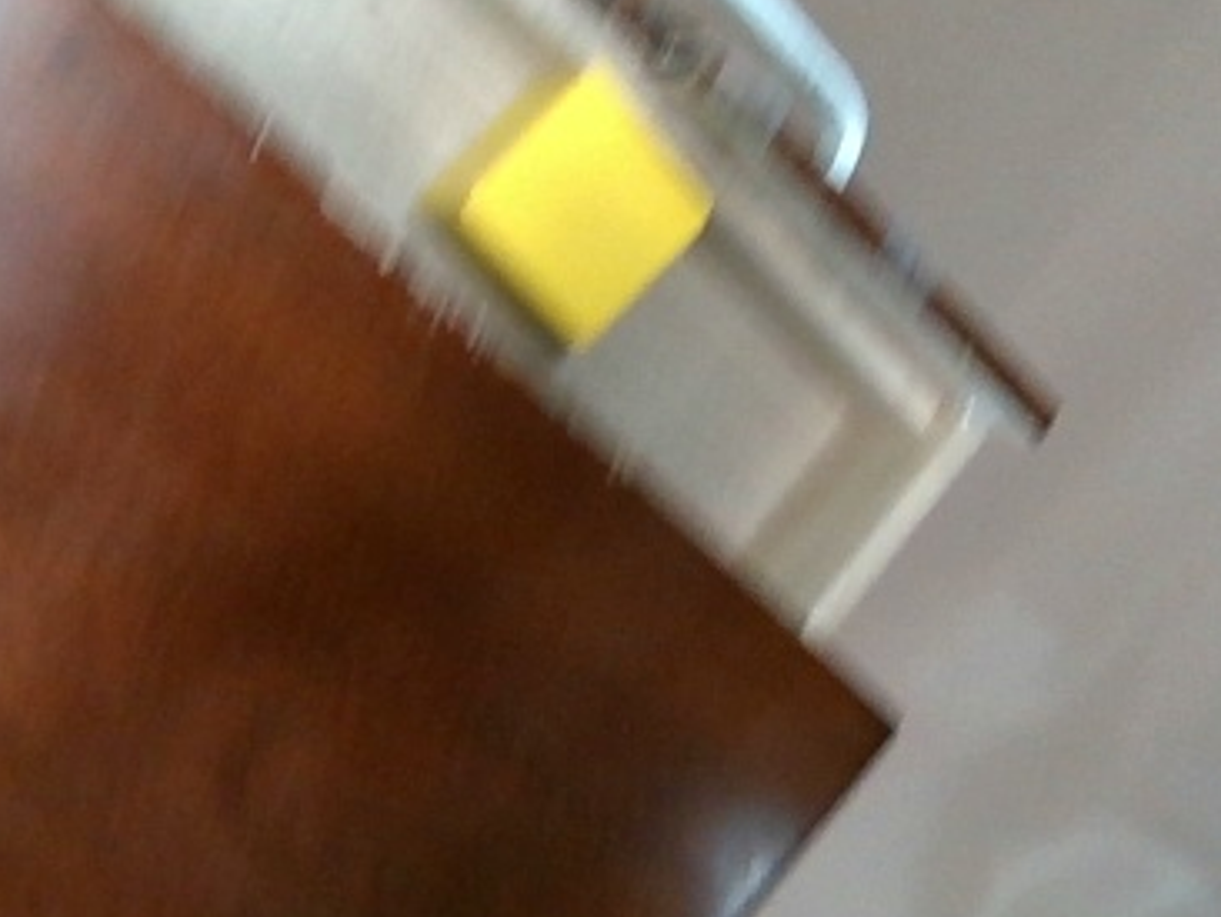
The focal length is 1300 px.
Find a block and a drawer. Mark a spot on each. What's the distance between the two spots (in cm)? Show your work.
Block: at (578, 208), depth ≈ 32.8 cm
Drawer: at (732, 385), depth ≈ 40.4 cm
Offset across the image ≈ 6.5 cm
Depth offset = 40.4 - 32.8 = 7.6 cm
Straight-line distance = √(offset across the image² + depth offset²) = √(6.5² + 7.6²) = 10.0 cm
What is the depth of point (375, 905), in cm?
30.4
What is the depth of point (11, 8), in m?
0.236
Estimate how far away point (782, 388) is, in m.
0.408
